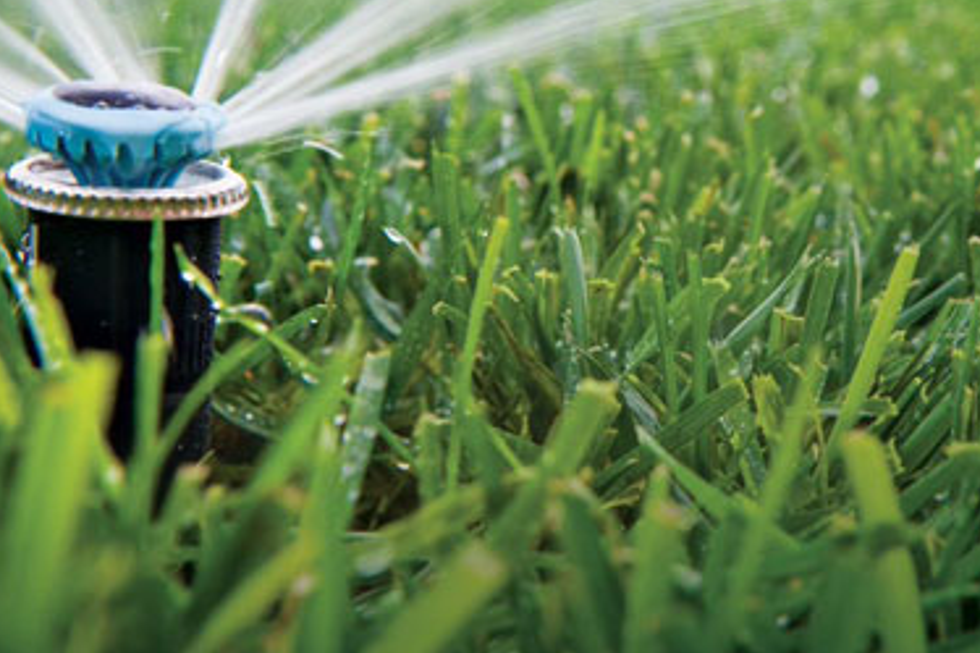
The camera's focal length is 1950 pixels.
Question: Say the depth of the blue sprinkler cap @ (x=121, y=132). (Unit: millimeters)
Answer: I'd say 194 mm.

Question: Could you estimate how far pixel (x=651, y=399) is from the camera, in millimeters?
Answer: Pixel (x=651, y=399) sits about 231 mm away.

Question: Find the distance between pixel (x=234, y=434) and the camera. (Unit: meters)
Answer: Somewhere near 0.240 m.

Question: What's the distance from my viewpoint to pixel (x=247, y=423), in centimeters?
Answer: Looks like 23.2 cm.

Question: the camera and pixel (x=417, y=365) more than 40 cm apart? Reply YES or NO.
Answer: NO.

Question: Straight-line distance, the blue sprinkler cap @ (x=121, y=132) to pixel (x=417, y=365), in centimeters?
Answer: Just about 6.3 cm.

